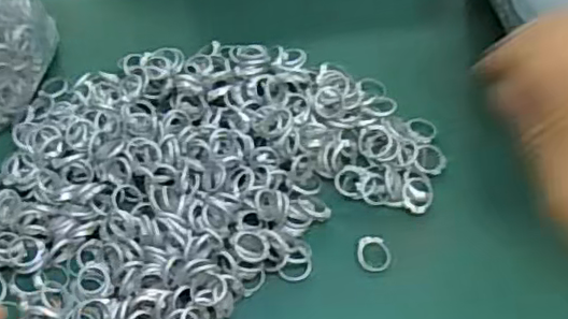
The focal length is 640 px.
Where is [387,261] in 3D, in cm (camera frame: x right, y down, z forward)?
(6.0, 6.2, 39.7)

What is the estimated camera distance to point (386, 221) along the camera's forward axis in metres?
0.414

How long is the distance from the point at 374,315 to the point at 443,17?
26.8 centimetres

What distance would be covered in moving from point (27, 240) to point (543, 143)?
27.4cm

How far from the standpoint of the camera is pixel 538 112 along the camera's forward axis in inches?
10.82

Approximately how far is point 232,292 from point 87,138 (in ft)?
0.447

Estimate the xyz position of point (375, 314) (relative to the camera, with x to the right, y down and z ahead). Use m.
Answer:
(0.051, 0.091, 0.380)

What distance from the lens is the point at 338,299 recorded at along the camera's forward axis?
0.382 m

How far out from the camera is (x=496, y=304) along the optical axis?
1.250 feet

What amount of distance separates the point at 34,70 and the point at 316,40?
0.745 ft

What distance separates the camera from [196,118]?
43.2 centimetres

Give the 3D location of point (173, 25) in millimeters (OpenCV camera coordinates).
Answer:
(-92, -109, 529)

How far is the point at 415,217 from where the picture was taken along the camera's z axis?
1.368 feet

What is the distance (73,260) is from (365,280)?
176mm

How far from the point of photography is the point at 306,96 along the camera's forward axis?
437 millimetres

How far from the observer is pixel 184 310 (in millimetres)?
343

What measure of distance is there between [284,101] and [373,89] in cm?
7.3

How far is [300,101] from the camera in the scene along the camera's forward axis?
17.33 inches
